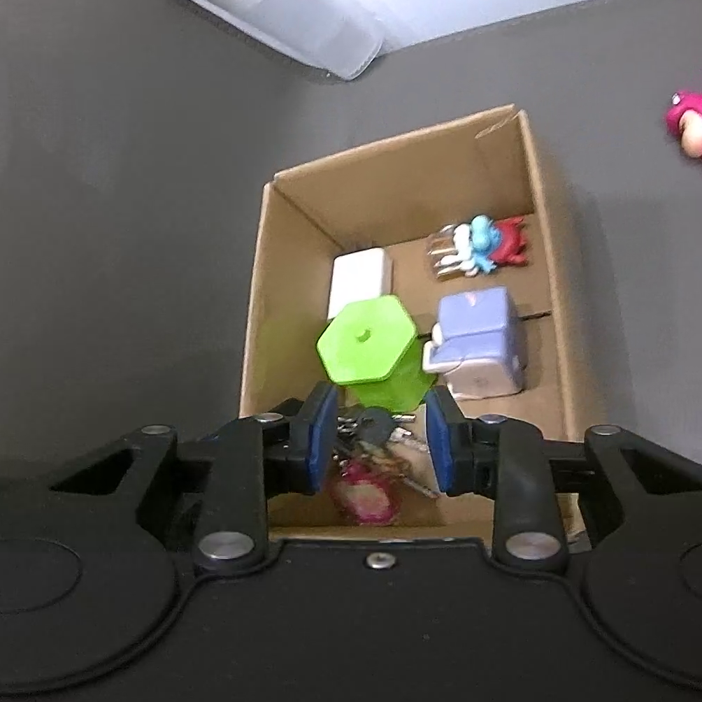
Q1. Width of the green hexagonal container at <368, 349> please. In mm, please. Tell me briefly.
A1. 52 mm wide.

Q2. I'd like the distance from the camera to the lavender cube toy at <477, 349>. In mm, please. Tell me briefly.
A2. Depth: 262 mm.

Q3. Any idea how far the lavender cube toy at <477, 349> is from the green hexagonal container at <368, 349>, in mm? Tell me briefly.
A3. 60 mm or so.

